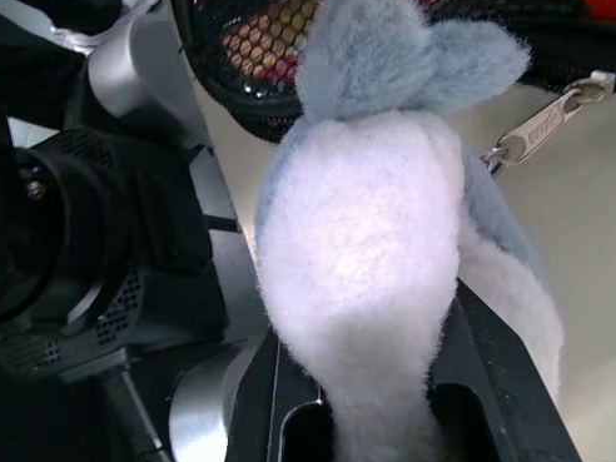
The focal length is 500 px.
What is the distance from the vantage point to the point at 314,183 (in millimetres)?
65

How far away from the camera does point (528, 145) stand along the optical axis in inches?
5.51

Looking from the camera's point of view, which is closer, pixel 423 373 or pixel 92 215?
pixel 423 373

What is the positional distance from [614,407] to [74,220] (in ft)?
0.60

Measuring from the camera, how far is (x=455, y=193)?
0.07 metres

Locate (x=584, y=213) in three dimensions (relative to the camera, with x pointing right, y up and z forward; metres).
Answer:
(0.079, 0.005, 0.139)

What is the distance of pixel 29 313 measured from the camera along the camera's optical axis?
177 millimetres

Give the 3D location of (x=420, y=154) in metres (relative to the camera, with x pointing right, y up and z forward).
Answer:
(0.015, 0.010, 0.065)

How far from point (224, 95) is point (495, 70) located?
9.9 cm

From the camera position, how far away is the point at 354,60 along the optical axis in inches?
2.64

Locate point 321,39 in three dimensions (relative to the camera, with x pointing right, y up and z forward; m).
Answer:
(0.002, 0.026, 0.069)

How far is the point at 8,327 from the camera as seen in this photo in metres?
0.17

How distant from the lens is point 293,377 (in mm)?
69

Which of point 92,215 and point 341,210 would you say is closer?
point 341,210

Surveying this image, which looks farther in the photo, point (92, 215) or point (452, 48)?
point (92, 215)

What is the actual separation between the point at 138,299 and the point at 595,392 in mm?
171

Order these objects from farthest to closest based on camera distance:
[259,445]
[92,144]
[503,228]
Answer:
[92,144] → [503,228] → [259,445]

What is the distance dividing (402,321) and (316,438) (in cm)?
2.0

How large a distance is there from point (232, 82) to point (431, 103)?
0.314 ft

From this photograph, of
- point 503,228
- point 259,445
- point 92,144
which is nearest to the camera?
point 259,445

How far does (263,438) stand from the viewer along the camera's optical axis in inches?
2.42

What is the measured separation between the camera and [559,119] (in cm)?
13.8
